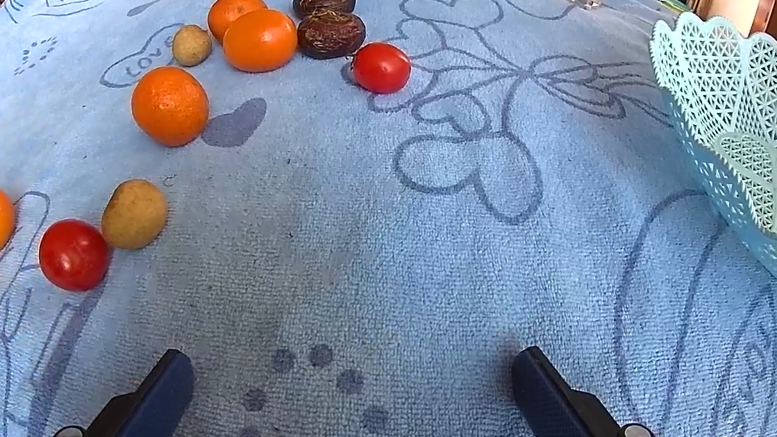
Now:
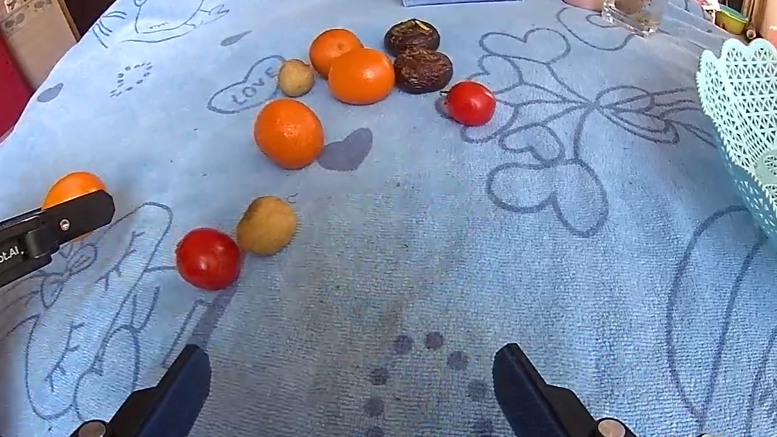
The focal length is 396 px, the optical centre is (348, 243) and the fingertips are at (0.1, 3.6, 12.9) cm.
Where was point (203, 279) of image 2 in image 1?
[66, 279]
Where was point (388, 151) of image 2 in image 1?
[282, 123]
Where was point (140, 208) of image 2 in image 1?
[21, 198]
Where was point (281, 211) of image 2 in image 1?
[146, 197]
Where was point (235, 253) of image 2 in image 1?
[102, 247]
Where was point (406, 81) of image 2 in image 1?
[309, 44]
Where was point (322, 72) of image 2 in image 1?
[219, 37]
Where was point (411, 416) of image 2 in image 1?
out of view
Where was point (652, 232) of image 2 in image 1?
[596, 218]
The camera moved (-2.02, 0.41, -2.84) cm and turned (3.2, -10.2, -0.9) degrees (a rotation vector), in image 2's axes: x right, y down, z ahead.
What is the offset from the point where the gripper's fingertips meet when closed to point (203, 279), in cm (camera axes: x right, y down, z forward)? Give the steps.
Match in image 1: (66, 279)
Lens distortion: too large to triangulate
Depth by eye ≈ 16.4 cm
Right of the camera ≈ -6.3 cm
Down from the camera ≈ 1.6 cm
Offset = (right, down, depth) − fingertips = (-6.3, 1.6, 16.4) − (0.1, 3.6, 12.9) = (-6.4, -2.0, 3.5) cm
Between the fingers? no
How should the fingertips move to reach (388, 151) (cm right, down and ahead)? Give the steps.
Match in image 1: (282, 123)
Lens distortion: too large to triangulate
Depth by eye ≈ 21.1 cm
Right of the camera = (x − centre x) × depth ÷ focal length = (388 − 348) × 21.1 ÷ 396 = 2.1 cm
Down from the camera = (y − centre y) × depth ÷ focal length = (151 − 243) × 21.1 ÷ 396 = -4.9 cm
Offset = (right, down, depth) − fingertips = (2.1, -4.9, 21.1) − (0.1, 3.6, 12.9) = (2.0, -8.5, 8.2) cm
Between the fingers? no
